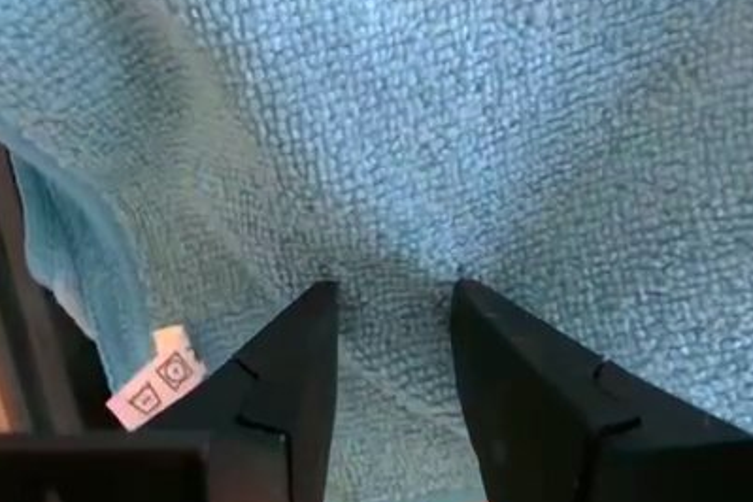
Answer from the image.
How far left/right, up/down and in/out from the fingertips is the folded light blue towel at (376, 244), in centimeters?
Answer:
Left 0.3 centimetres; up 1.3 centimetres; forward 0.3 centimetres.
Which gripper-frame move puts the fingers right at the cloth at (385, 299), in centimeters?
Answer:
Left 0.1 centimetres; up 0.3 centimetres; forward 0.2 centimetres.
